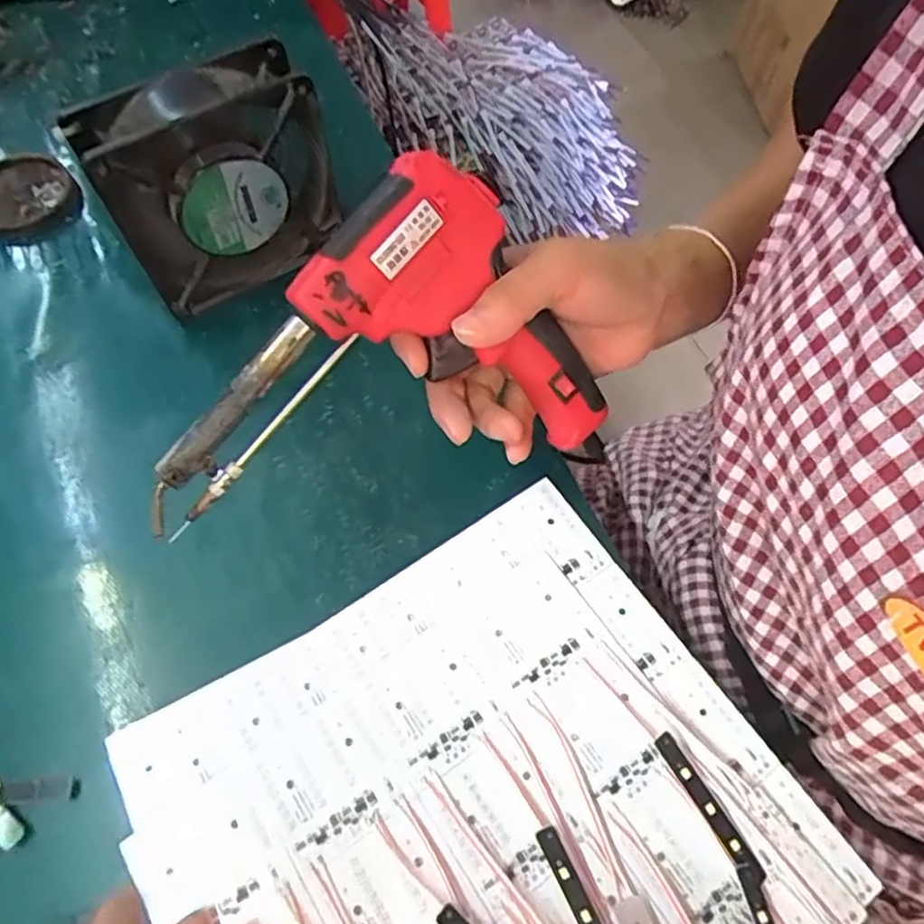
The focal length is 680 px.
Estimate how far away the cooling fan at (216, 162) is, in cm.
39.1
